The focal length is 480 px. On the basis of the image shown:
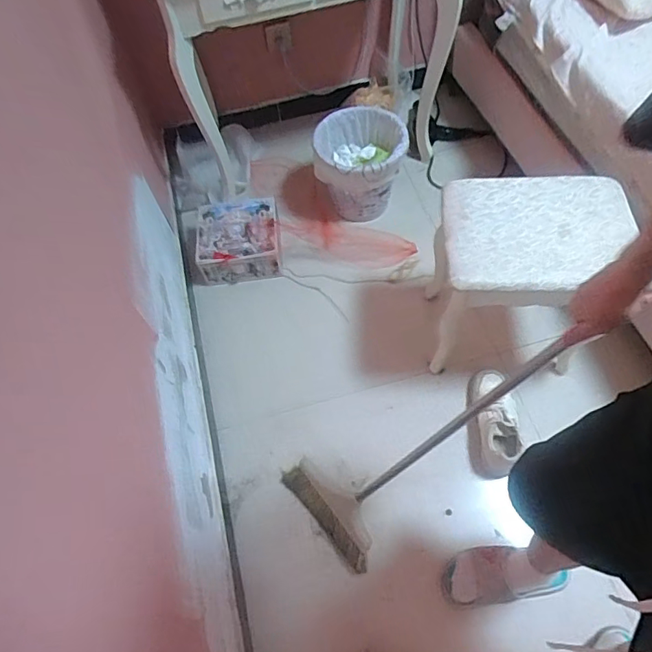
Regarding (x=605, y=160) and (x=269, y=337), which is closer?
(x=605, y=160)

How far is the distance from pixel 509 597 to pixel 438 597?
5.97 inches

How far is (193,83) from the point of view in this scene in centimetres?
135.3

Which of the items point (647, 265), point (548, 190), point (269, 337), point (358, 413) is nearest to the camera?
point (647, 265)

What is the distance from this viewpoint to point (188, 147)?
173.2cm

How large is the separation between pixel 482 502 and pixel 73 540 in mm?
1077

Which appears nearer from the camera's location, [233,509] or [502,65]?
[233,509]

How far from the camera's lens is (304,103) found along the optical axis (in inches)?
75.17

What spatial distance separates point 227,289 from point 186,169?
520 millimetres

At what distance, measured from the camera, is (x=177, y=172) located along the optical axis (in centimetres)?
170.6

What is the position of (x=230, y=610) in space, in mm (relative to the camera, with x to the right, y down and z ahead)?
(-202, 602, 1011)

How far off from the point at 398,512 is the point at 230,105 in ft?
4.948

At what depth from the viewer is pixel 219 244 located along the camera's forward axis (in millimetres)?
1484

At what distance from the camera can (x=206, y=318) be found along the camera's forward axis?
5.013 ft

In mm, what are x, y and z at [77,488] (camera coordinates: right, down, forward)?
(-644, 421, 1238)

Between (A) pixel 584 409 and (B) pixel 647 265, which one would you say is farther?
(A) pixel 584 409

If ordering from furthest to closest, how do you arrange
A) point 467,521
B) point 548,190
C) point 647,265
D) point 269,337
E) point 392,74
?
point 392,74
point 269,337
point 467,521
point 548,190
point 647,265

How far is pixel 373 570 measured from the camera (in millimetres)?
1082

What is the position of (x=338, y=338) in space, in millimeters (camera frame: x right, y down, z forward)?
(40, 40, 1483)

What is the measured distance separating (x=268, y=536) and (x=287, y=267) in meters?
0.789

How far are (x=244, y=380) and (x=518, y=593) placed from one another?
0.902 meters

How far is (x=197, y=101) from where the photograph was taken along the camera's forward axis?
4.666 feet

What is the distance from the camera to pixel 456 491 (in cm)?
118.5
